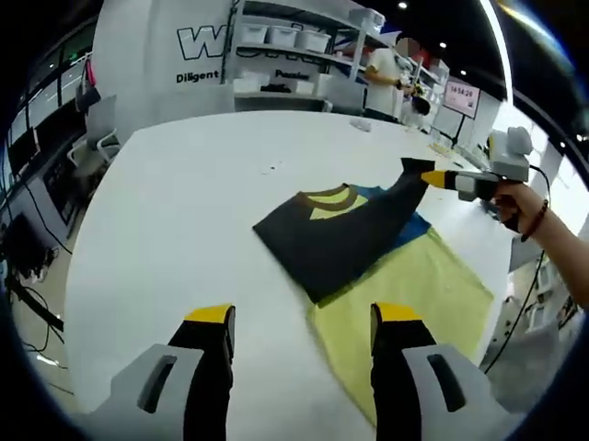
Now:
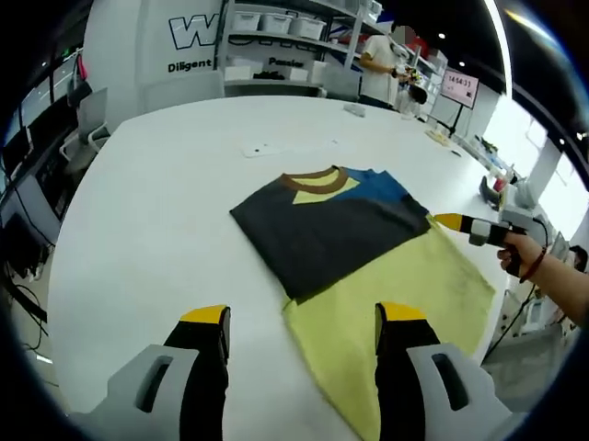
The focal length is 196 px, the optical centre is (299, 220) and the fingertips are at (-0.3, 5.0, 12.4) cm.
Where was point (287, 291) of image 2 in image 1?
[311, 297]
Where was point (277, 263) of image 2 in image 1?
[299, 273]
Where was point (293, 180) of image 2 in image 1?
[309, 198]
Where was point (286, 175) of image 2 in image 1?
[302, 193]
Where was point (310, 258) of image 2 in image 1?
[327, 268]
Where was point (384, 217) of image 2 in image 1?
[389, 228]
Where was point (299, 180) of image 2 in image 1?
[314, 198]
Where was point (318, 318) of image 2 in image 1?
[337, 320]
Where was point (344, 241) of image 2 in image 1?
[356, 252]
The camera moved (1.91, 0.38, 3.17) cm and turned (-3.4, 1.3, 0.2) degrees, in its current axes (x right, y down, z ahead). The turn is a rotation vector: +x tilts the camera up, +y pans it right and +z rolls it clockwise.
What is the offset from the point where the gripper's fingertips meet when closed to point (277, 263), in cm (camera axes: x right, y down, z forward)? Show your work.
Same point in image 1: (299, 273)
Lens distortion: small
Corrected for the turn = (299, 273) rotated by (3.4, -1.3, -0.2) degrees = (295, 261)
Disparity in x = 295 - 277 = 18 px
Pixels from centre = 295 - 299 = -4 px
Depth = (focal length · move right - pixels from centre · move ahead) / disparity = (196 · 1.91 - (-4) · 3.17) / 18 = (374.36 - (-12.68)) / 18 = 387.04 / 18 = 21.5 cm
Right of the camera = (x - centre x) · depth / focal length = (277 - 299) · 21.5 / 196 = -2.4 cm
Down from the camera = (y - centre y) · depth / focal length = (263 - 220) · 21.5 / 196 = 4.7 cm
Offset = (right, down, depth) - fingertips = (-2.4, 4.7, 21.5) - (-0.3, 5.0, 12.4) = (-2.1, -0.3, 9.1) cm
Between the fingers? no
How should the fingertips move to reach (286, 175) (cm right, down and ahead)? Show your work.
Same point in image 1: (302, 193)
Lens distortion: small
Corrected for the turn = (302, 193) rotated by (3.4, -1.3, -0.2) degrees = (297, 181)
Disparity in x = 297 - 286 = 11 px
Pixels from centre = 297 - 299 = -2 px
Depth = (focal length · move right - pixels from centre · move ahead) / disparity = (196 · 1.91 - (-2) · 3.17) / 11 = (374.36 - (-6.34)) / 11 = 380.7 / 11 = 34.6 cm
Right of the camera = (x - centre x) · depth / focal length = (286 - 299) · 34.6 / 196 = -2.3 cm
Down from the camera = (y - centre y) · depth / focal length = (175 - 220) · 34.6 / 196 = -7.9 cm
Offset = (right, down, depth) - fingertips = (-2.3, -7.9, 34.6) - (-0.3, 5.0, 12.4) = (-2.0, -12.9, 22.2) cm
Between the fingers? no
